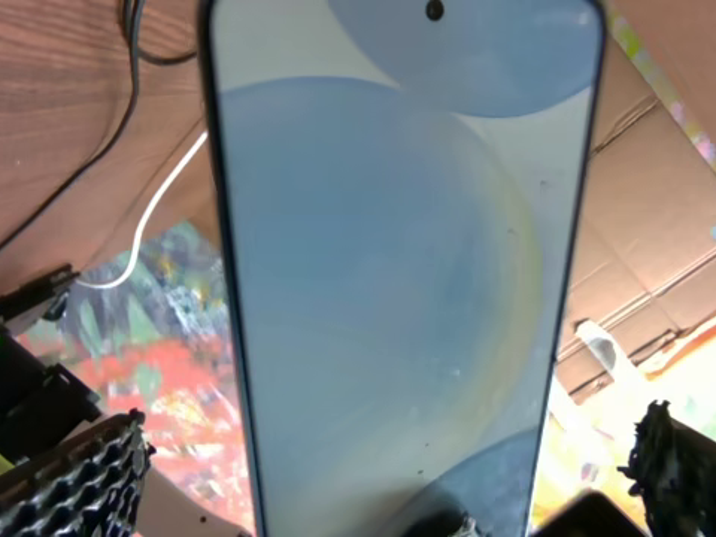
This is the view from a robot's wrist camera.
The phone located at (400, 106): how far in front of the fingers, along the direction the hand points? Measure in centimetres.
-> 1.5 cm
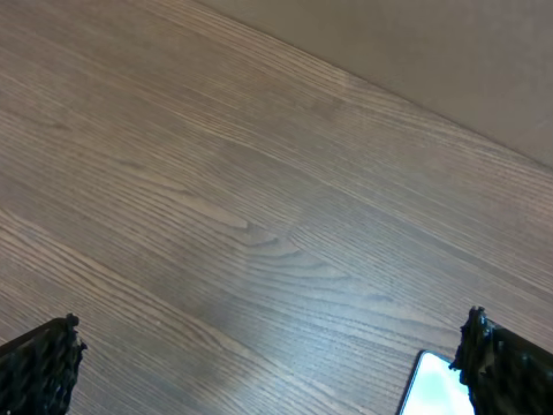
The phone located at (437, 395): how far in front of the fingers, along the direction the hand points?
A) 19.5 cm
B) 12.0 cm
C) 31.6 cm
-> A
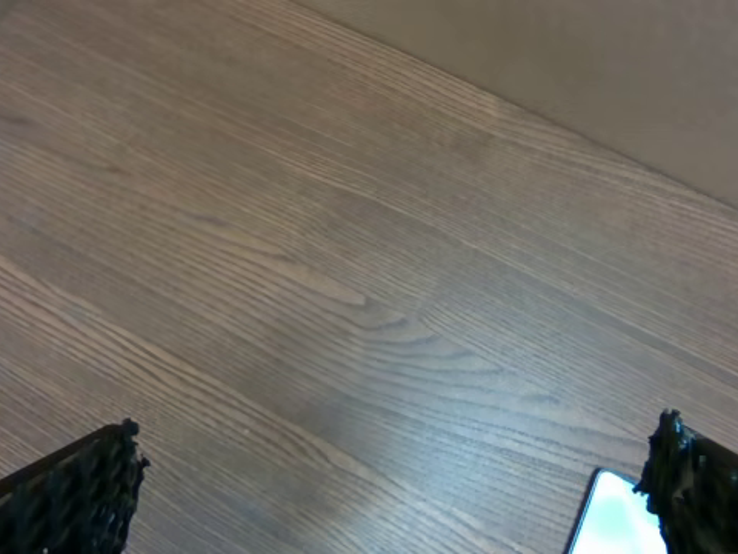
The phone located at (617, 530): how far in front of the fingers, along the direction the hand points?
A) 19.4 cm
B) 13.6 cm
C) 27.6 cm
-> A
